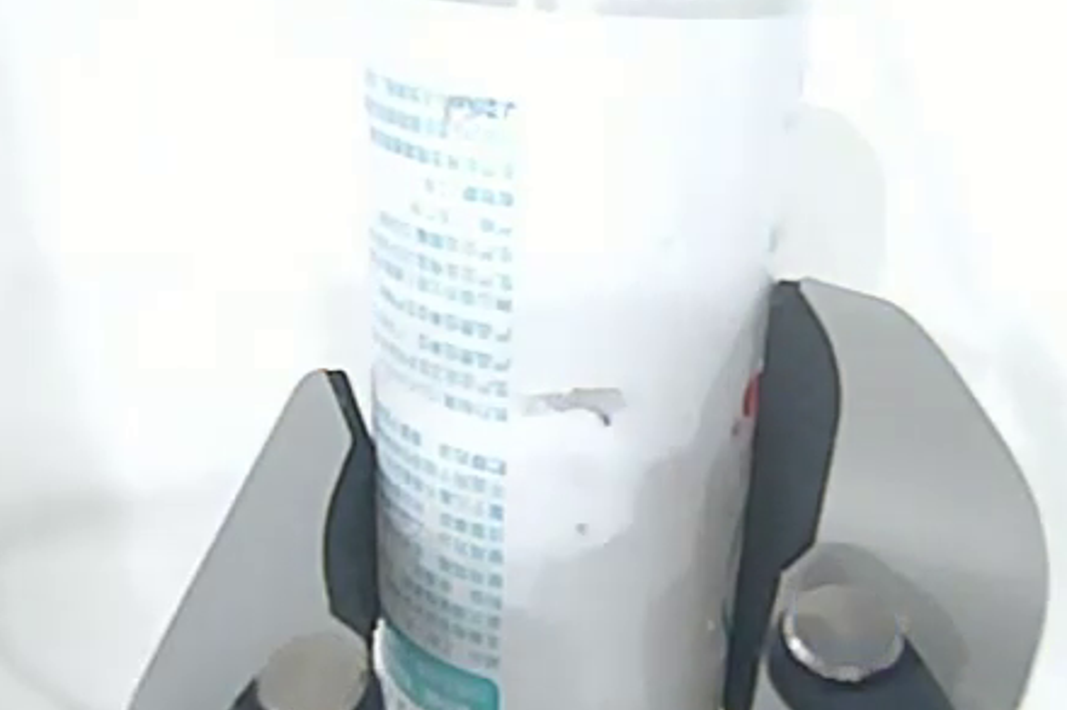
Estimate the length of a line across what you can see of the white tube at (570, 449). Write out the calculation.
True size ~ 3.2 cm
Endpoints: (377, 439), (746, 459)
Size in the image = sqrt((746 - 377)**2 + (459 - 439)**2) = 370 px
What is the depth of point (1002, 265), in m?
0.156
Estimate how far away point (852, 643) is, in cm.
8.4
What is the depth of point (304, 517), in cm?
10.3
